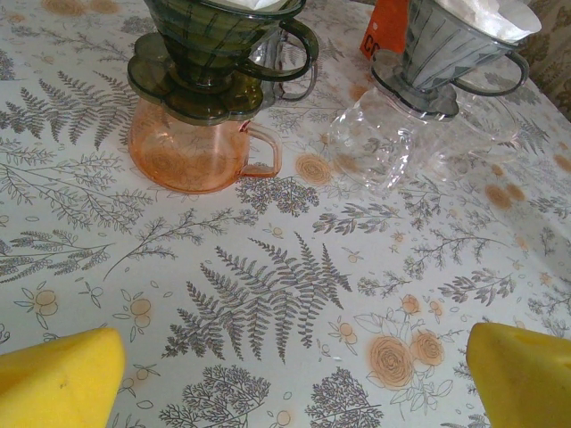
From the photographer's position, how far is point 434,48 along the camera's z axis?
0.269m

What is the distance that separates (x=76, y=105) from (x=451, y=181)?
1.370 ft

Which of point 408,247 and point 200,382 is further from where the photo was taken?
point 408,247

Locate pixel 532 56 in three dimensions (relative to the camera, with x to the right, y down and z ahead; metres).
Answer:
(0.548, -0.356, 0.773)

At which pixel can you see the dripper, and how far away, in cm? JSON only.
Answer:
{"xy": [215, 37], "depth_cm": 18.7}

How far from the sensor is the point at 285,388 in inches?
9.43

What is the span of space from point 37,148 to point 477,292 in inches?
16.50

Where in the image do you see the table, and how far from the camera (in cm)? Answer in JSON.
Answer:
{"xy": [268, 295], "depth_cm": 27.3}

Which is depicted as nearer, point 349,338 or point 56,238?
point 56,238

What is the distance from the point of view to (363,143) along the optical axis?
0.363 meters

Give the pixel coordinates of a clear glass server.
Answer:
(384, 144)

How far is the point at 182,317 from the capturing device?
243 mm

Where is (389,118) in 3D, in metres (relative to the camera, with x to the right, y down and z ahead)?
(0.092, -0.088, 0.316)

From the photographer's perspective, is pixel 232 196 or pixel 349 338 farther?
pixel 232 196

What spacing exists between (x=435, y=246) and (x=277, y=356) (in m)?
0.209

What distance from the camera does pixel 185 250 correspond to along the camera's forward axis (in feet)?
0.887

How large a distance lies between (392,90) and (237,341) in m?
0.241

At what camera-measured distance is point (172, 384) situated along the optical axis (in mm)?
219

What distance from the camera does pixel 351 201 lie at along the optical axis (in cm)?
35.8

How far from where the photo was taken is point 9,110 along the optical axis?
28.6 cm
